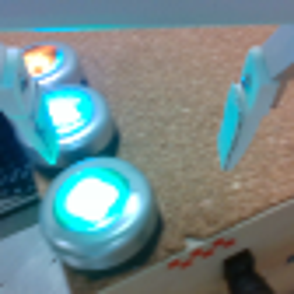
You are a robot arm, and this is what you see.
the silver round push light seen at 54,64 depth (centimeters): 30.2
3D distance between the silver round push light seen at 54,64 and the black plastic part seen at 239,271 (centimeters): 21.6
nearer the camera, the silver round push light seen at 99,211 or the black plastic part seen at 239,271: silver round push light
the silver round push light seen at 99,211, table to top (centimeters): 4.1
